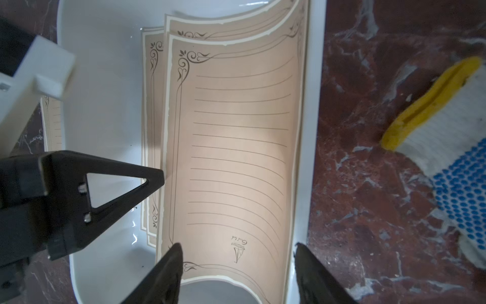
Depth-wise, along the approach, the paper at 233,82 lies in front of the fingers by 0.127 m.
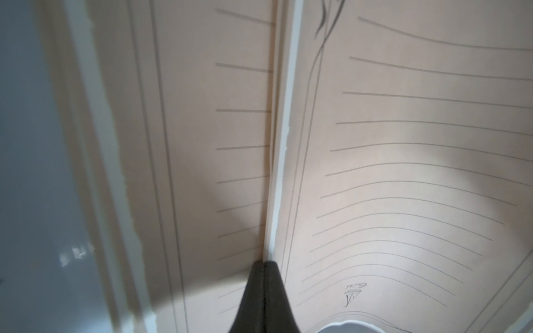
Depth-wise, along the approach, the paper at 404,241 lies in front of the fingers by 0.036 m.
